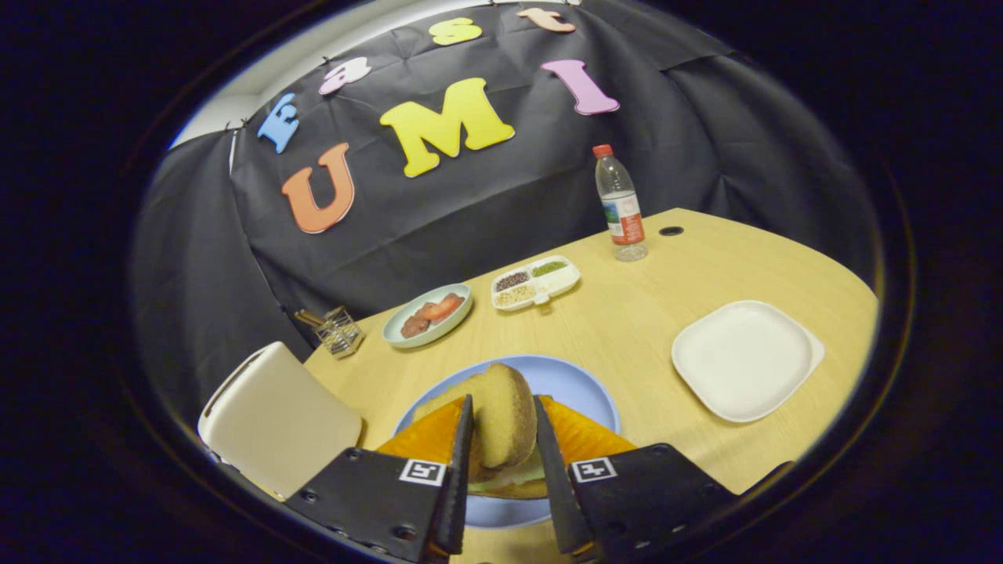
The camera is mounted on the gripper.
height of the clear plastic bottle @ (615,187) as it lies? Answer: About 232 mm
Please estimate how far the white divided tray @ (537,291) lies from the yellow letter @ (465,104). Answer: About 668 mm
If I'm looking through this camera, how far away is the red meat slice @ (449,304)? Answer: About 477 mm
